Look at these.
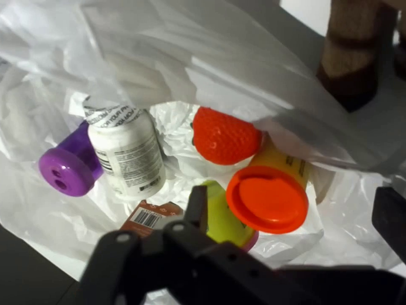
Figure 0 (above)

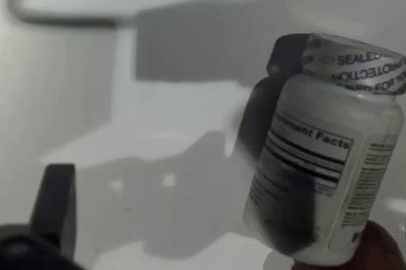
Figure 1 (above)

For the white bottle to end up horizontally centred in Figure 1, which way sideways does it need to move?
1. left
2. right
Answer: 1
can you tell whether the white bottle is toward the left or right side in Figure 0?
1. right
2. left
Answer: 2
